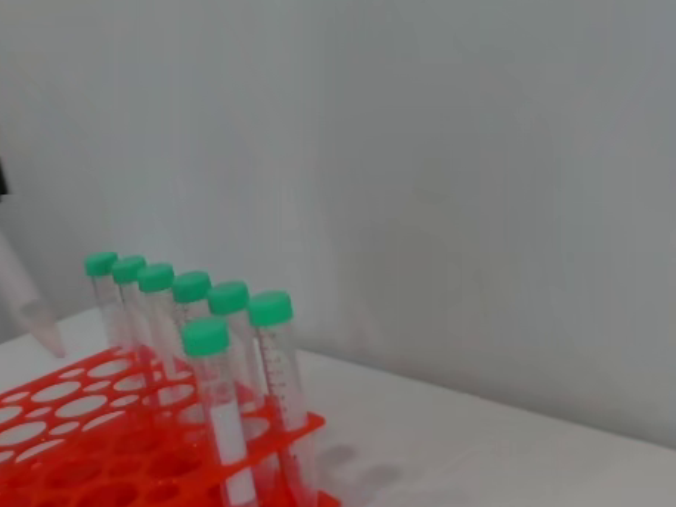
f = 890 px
From the viewpoint of this photo, pixel (332, 395) is 60.8 cm away.
Between pixel (278, 403) and pixel (87, 285), the more distant from the lens is pixel (87, 285).
The camera is separated from pixel (47, 464) by 46.6 cm.
